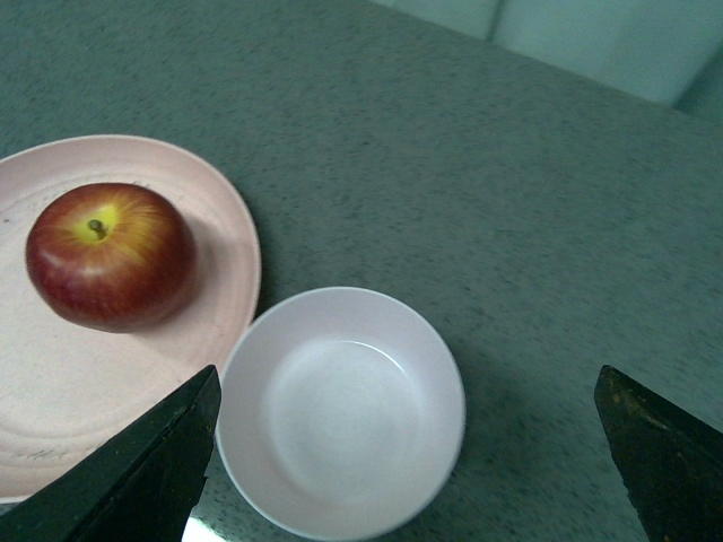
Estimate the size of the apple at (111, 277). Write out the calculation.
Physical size: about 7.5 cm
Edge pixels: (111, 183), (111, 331)
Apparent size = 331 - 183 = 148 px
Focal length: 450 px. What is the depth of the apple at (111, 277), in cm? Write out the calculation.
Distance from the camera = focal length * physical size / apparent size = 450 * 7.5 / 148 = 22.8 cm
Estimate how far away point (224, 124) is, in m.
0.35
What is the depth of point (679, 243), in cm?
30.9
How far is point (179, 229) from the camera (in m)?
0.23
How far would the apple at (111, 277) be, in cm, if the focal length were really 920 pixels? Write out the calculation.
Distance from the camera = focal length * physical size / apparent size = 920 * 7.5 / 148 = 46.6 cm
